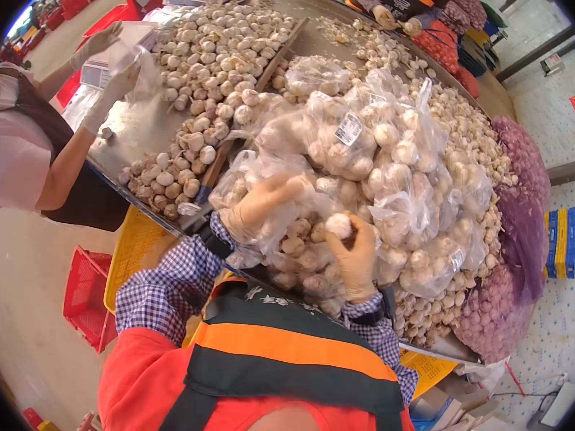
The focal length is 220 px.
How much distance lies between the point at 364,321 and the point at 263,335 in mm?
208

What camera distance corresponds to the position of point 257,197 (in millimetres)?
335

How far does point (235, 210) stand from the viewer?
1.125 ft

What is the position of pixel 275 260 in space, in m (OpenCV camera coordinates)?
(-0.025, 0.090, 0.439)

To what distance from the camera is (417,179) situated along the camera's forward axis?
0.38m

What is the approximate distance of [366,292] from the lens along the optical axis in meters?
0.35

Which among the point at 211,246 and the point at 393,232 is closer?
the point at 211,246

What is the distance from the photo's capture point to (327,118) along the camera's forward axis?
1.243 ft

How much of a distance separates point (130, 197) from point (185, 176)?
0.16m

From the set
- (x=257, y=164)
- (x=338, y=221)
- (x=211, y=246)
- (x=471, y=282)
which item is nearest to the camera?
(x=211, y=246)

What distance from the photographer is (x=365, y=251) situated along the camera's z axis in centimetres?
35.9

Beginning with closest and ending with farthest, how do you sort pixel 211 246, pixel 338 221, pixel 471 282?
pixel 211 246 → pixel 338 221 → pixel 471 282

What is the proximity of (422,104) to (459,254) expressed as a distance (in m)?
0.35

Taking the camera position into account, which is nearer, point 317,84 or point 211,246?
point 211,246

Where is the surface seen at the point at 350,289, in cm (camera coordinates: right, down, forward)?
(10.8, 12.8, 35.5)

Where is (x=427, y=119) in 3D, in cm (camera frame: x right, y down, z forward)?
(28.7, -19.8, 35.8)

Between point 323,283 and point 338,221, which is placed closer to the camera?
point 338,221

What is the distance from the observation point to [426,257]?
380 millimetres

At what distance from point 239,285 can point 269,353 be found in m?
0.31

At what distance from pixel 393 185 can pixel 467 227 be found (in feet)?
0.85

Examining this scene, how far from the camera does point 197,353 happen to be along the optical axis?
0.18 m

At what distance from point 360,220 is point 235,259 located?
0.872 ft

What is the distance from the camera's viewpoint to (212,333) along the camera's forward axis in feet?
0.71
